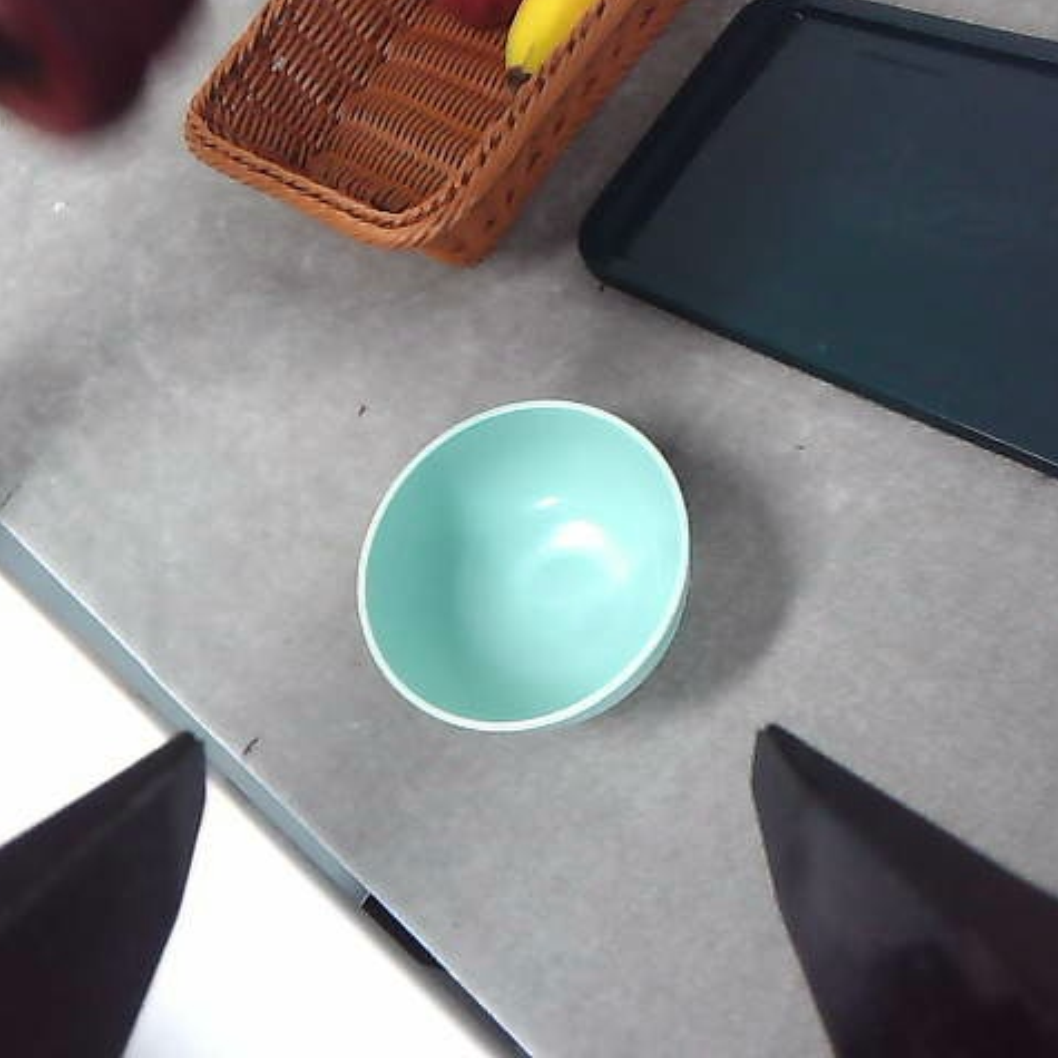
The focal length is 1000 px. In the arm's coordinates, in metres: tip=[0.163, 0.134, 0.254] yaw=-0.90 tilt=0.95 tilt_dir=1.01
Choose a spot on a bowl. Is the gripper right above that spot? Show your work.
Bowl: at (526, 564)
Going straight down, the gripper lands at: (791, 954)
Gap right in the picture ≈ -0.080 m
Gap up in the picture ≈ 0.142 m
Picture right, in the arm's axes = (cos(yaw), sin(yaw)) = (cos(-0.90), sin(-0.90)) = (0.622, -0.783)
Picture up, in the arm's axes = (-sin(yaw), cos(yaw)) = (0.783, 0.622)
Move = gap right * picture right + gap up * picture up = -0.080 * (0.622, -0.783) + 0.142 * (0.783, 0.622) = (0.061, 0.151) m
Target = tip + move = (0.163, 0.134) + (0.061, 0.151) = (0.224, 0.285) m
Length of the move = sqrt(0.061^2 + 0.151^2) = 0.163 m
Lined up (within 0.02 m)? 0.163 >= 0.02, so no
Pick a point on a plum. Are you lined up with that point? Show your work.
Plum: at (85, 43)
Going straight down, the gripper lands at: (791, 954)
Gap right in the picture ≈ -0.081 m
Gap up in the picture ≈ 0.149 m
Picture right, in the arm's axes = (cos(yaw), sin(yaw)) = (cos(-0.90), sin(-0.90)) = (0.622, -0.783)
Picture up, in the arm's axes = (-sin(yaw), cos(yaw)) = (0.783, 0.622)
Move = gap right * picture right + gap up * picture up = -0.081 * (0.622, -0.783) + 0.149 * (0.783, 0.622) = (0.066, 0.156) m
Target = tip + move = (0.163, 0.134) + (0.066, 0.156) = (0.229, 0.290) m
Length of the move = sqrt(0.066^2 + 0.156^2) = 0.169 m
Lined up (within 0.02 m)? 0.169 >= 0.02, so no
